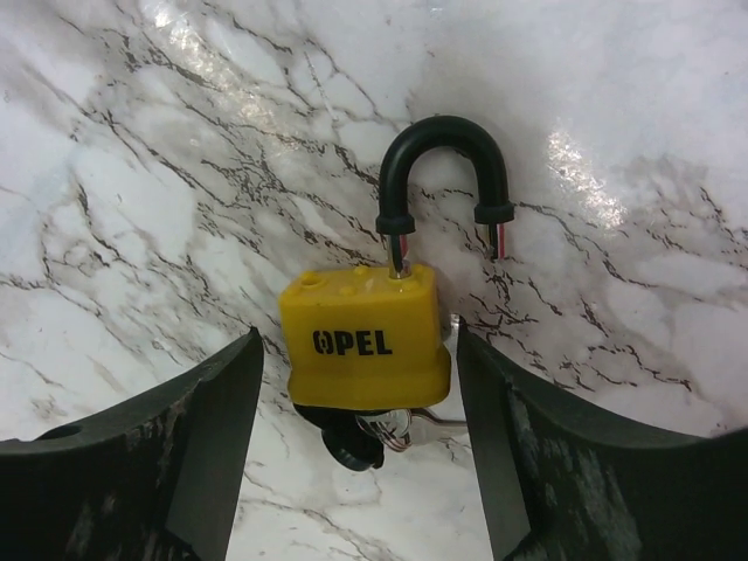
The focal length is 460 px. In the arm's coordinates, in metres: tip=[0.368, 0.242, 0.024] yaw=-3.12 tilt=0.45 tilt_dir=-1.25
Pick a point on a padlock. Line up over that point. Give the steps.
Padlock: at (367, 353)
Where the gripper would land: (358, 343)
Offset right in the picture ≈ 0.006 m
Offset up in the picture ≈ 0.011 m (measured in the arm's xy plane; from this camera angle, the point appears below the landing spot)
Picture right, in the arm's axes = (cos(yaw), sin(yaw)) = (cos(-3.12), sin(-3.12)) = (-1.000, -0.022)
Picture up, in the arm's axes = (-sin(yaw), cos(yaw)) = (0.022, -1.000)
Move = offset right · picture right + offset up · picture up = 0.006 · (-1.000, -0.022) + 0.011 · (0.022, -1.000) = (-0.006, -0.011) m
Target = tip + move = (0.368, 0.242) + (-0.006, -0.011) = (0.362, 0.231) m
Distance to move = √((-0.006)² + (-0.011)²) = 0.013 m
Already lined up (within 0.02 m)? 0.013 < 0.02, so yes
